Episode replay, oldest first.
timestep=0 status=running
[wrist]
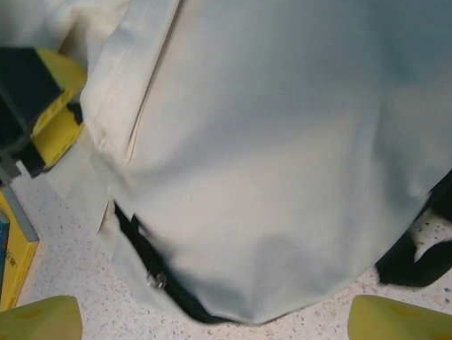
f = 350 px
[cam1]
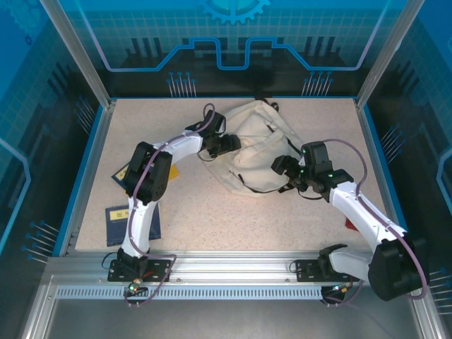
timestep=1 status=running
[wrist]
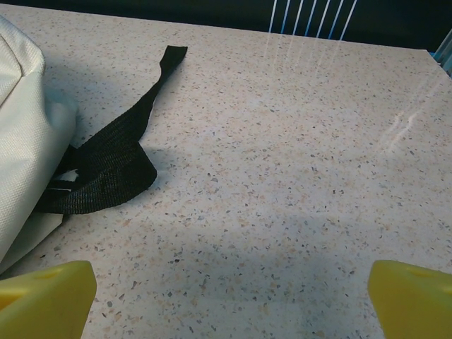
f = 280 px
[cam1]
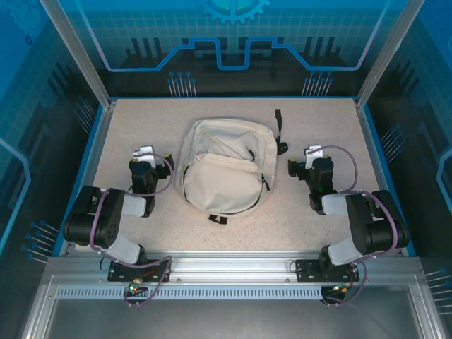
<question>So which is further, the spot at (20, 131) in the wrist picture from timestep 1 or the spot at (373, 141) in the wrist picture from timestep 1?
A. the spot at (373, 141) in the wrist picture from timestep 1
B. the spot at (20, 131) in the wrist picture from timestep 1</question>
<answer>A</answer>
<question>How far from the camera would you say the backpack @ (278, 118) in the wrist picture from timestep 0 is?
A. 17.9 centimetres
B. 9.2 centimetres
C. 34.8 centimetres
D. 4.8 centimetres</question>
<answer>A</answer>
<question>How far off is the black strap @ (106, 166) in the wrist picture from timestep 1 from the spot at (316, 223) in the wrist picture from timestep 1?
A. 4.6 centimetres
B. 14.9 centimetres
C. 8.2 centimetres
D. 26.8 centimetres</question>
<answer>B</answer>
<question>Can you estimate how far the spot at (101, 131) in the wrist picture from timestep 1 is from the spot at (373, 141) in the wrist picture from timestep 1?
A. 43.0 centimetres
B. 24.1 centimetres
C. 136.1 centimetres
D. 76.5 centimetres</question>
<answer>B</answer>
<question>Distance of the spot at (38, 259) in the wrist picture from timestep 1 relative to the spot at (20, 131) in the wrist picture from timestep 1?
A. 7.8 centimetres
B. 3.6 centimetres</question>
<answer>A</answer>
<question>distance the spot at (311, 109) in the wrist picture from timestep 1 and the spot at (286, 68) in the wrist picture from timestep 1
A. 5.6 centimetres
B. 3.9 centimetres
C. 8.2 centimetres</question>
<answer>C</answer>
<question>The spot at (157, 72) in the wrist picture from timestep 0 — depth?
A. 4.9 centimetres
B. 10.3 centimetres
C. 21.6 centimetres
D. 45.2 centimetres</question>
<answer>C</answer>
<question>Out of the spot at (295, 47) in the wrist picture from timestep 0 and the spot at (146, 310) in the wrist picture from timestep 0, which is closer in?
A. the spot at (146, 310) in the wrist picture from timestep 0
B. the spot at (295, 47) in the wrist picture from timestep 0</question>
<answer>B</answer>
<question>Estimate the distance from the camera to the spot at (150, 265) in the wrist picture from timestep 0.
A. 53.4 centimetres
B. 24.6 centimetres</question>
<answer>B</answer>
